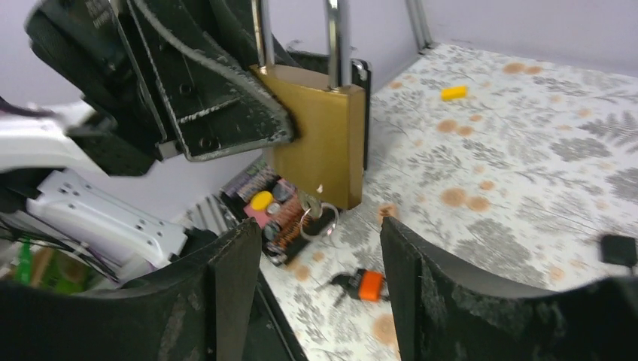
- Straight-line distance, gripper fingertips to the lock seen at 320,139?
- Roughly 1.6 inches.
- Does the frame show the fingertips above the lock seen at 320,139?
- No.
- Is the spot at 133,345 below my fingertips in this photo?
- Yes.
